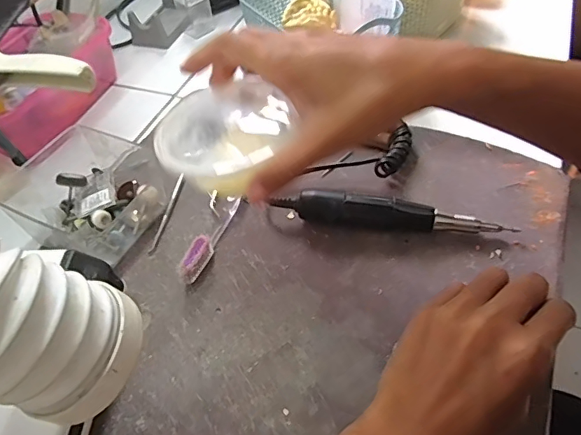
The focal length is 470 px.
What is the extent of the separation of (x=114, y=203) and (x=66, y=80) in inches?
4.49

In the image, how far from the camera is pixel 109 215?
39.6cm

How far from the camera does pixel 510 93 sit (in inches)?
10.39

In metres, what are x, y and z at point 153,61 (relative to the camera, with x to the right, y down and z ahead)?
(-0.168, -0.192, 0.580)

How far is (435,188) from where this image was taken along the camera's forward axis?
40.9 cm

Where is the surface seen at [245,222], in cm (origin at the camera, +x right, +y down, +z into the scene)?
(-3.8, 0.4, 40.1)

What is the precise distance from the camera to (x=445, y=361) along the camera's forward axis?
252 millimetres

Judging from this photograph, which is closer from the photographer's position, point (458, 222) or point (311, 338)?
point (311, 338)

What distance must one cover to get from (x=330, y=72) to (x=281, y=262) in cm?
16.1

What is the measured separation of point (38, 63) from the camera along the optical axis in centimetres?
40.1

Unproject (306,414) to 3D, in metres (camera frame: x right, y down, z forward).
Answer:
(0.010, 0.124, 0.296)

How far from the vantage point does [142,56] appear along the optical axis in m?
0.584

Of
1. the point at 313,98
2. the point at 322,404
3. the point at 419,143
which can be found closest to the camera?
the point at 313,98

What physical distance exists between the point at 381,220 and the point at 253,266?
0.107 metres

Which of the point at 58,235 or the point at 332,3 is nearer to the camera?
the point at 58,235

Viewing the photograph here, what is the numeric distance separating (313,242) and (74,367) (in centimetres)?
22.1

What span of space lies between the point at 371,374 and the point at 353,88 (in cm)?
18.1

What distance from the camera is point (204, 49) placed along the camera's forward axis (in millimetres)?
300

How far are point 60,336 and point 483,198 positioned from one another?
13.21 inches

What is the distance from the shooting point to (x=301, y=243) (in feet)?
1.249

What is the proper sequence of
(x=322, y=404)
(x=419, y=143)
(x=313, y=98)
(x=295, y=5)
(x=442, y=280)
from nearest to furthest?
(x=313, y=98)
(x=322, y=404)
(x=442, y=280)
(x=419, y=143)
(x=295, y=5)

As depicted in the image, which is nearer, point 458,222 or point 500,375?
point 500,375

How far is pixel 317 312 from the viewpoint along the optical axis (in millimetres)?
340
